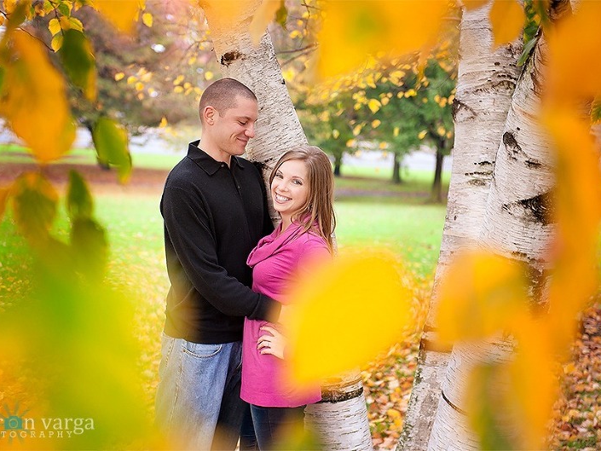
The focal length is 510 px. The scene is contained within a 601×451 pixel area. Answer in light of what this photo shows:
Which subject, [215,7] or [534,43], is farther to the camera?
[534,43]

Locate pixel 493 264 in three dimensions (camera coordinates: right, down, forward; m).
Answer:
(0.16, 0.03, 0.44)

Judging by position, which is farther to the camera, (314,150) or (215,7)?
(314,150)

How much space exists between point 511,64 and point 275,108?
84cm

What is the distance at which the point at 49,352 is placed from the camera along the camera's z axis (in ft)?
1.13

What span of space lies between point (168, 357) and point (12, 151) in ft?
5.35

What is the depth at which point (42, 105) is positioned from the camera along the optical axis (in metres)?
0.36

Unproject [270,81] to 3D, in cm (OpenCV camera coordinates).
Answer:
(-10, -48, 170)

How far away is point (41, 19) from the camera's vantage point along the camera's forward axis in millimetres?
3043

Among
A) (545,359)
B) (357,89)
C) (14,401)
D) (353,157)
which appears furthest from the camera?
(353,157)

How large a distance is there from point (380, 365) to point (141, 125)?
1382cm

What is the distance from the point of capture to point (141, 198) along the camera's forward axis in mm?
14782

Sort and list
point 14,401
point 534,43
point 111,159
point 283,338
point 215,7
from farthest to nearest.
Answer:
point 283,338
point 534,43
point 14,401
point 215,7
point 111,159

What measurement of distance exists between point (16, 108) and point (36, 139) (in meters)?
0.03

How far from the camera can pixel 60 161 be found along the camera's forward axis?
0.37 meters

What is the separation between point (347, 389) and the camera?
5.60 feet

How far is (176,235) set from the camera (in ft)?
5.56

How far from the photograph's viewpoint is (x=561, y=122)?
14.0 inches

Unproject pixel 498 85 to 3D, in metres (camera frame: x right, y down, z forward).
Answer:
(0.70, -0.49, 1.83)

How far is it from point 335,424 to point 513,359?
146 centimetres

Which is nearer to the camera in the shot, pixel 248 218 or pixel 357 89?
pixel 248 218

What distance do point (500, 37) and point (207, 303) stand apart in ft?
5.07

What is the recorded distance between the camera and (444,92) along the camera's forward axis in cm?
943
